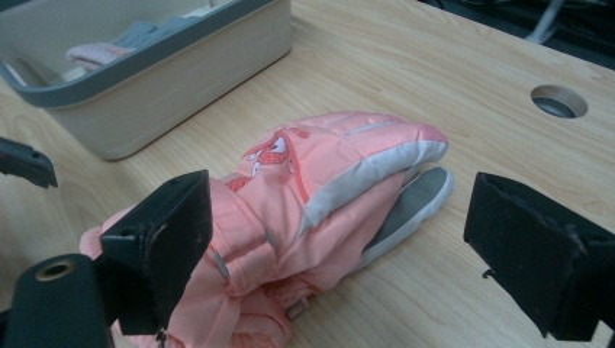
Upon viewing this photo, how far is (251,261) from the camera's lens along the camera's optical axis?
0.475 ft

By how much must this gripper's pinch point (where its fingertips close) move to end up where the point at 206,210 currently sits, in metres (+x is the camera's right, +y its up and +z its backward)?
(-0.038, -0.004, 0.020)

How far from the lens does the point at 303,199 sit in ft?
0.54

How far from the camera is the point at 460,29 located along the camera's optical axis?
394 millimetres

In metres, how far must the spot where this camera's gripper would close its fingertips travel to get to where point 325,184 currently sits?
0.05

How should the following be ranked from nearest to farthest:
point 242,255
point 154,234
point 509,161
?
1. point 154,234
2. point 242,255
3. point 509,161

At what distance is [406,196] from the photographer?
8.83 inches

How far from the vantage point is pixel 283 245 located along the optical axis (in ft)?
0.52

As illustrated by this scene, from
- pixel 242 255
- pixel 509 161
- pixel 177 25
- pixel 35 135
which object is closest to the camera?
pixel 242 255

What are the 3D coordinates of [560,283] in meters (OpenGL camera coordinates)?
(0.051, -0.022, -0.062)

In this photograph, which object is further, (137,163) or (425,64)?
(425,64)

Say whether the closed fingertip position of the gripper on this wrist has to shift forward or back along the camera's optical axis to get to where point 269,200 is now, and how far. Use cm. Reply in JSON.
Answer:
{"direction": "forward", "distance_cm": 4.8}

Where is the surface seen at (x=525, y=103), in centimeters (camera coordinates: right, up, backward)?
(21.7, 7.0, -31.1)

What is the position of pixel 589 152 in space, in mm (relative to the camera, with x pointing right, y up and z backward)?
(246, 18, -272)

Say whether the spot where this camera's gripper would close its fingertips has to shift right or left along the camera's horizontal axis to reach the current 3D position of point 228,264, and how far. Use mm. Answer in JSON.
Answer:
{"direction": "left", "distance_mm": 44}

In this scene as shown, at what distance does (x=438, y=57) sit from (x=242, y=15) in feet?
0.73

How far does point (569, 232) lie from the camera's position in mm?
61

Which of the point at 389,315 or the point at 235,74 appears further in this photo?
the point at 235,74

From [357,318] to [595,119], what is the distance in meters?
0.29

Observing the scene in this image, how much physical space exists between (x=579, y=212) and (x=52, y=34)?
0.53 m

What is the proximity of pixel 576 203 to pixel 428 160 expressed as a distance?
0.493 feet

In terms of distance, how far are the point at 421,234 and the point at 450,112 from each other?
140mm

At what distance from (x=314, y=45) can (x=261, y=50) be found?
7.9 cm

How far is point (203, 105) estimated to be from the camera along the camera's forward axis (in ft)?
1.04

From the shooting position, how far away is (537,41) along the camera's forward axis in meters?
1.33

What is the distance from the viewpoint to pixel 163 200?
7.6 cm

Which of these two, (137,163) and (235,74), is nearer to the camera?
(137,163)
